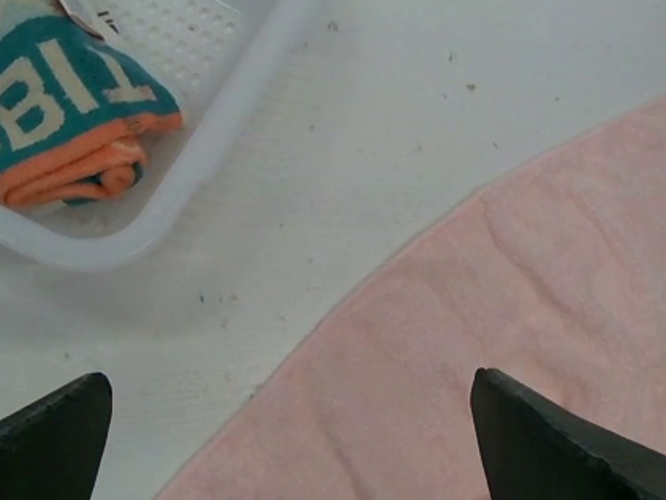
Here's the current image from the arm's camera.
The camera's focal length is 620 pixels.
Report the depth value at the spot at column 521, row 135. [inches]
17.6 in

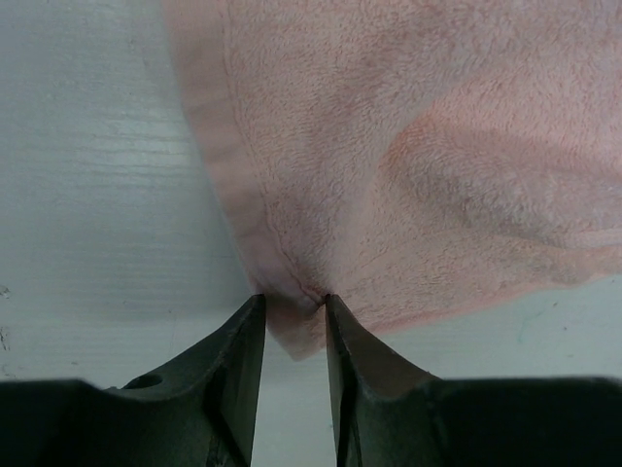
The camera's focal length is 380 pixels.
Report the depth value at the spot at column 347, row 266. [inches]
5.9 in

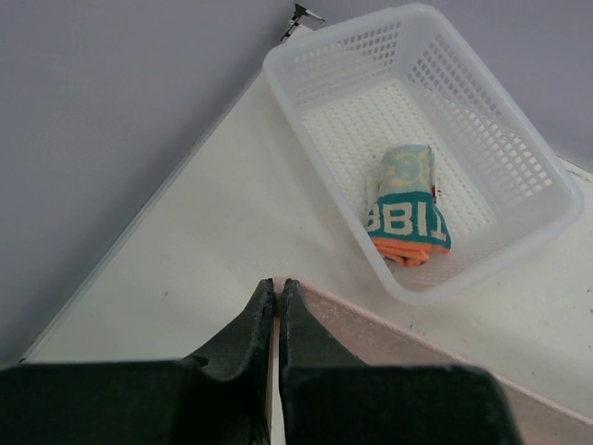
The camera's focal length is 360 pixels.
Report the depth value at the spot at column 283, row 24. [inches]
24.0 in

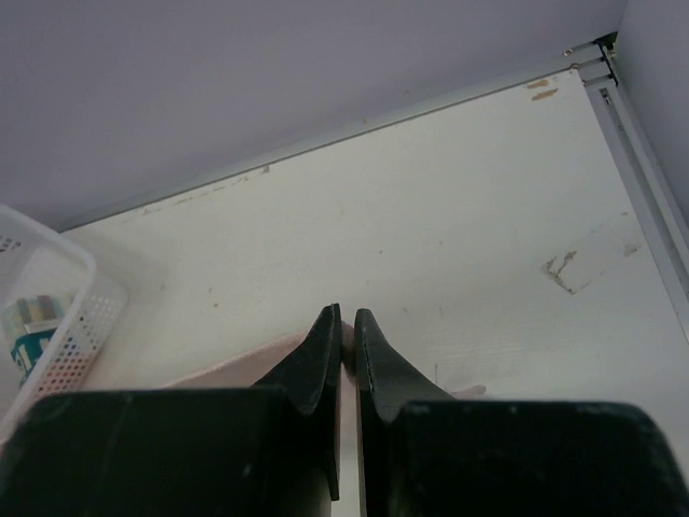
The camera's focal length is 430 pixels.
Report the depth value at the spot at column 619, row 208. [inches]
17.9 in

